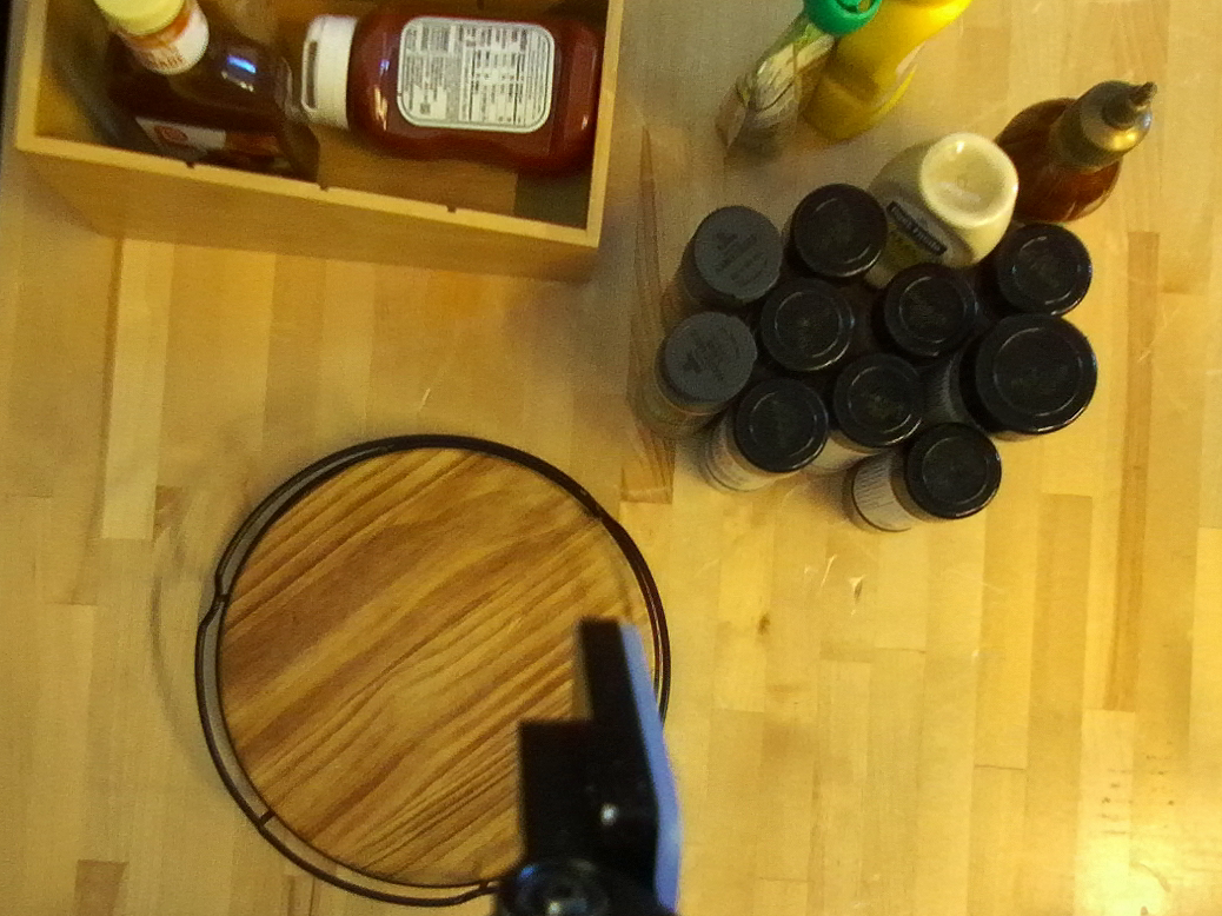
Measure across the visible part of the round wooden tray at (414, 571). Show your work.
Physical span ≈ 24.5 cm
Opposite edges: (253, 820), (579, 487)
Span in pixels = √((579 - 253)² + (820 - 487)²) = 466 px
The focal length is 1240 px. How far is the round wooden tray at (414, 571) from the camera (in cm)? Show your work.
Distance = focal length · physical span / span in pixels = 1240 · 24.5 / 466 = 65.2 cm
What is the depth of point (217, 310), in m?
0.680
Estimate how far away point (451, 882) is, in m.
0.645
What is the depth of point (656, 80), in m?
0.678
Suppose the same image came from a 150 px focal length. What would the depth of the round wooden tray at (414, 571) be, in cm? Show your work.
Distance = focal length · physical span / span in pixels = 150 · 24.5 / 466 = 7.9 cm
